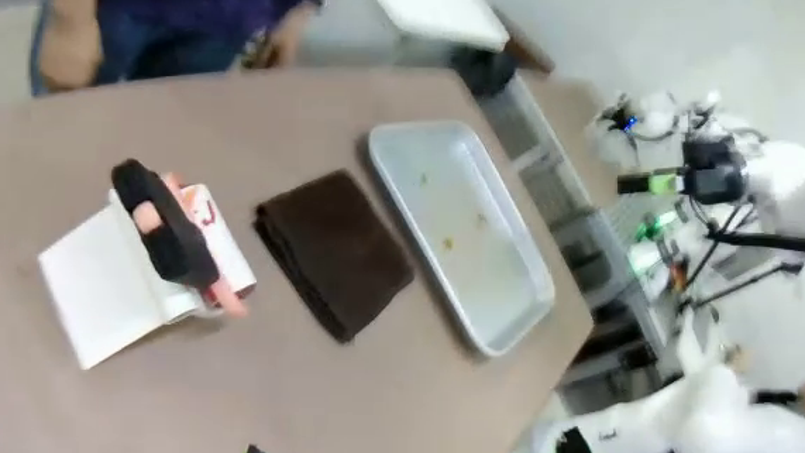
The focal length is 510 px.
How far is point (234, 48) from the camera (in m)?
0.672
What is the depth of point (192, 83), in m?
0.538
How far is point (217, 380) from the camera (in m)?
0.433
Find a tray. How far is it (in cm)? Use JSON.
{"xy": [436, 170], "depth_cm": 80.1}
